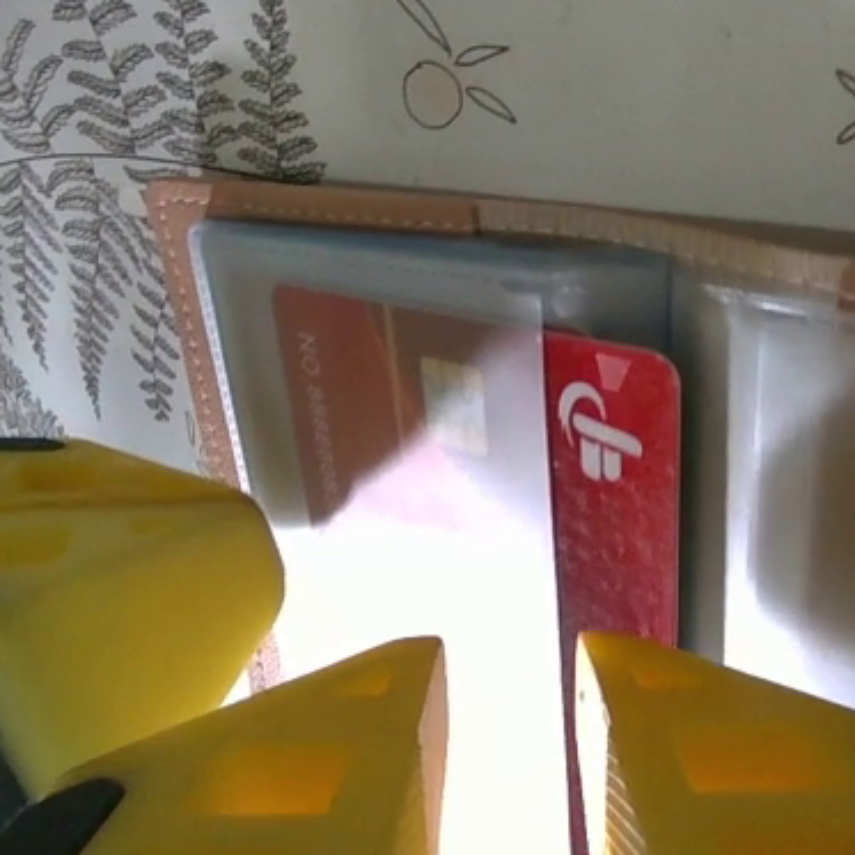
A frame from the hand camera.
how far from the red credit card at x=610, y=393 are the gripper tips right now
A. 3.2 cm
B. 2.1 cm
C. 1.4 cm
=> A
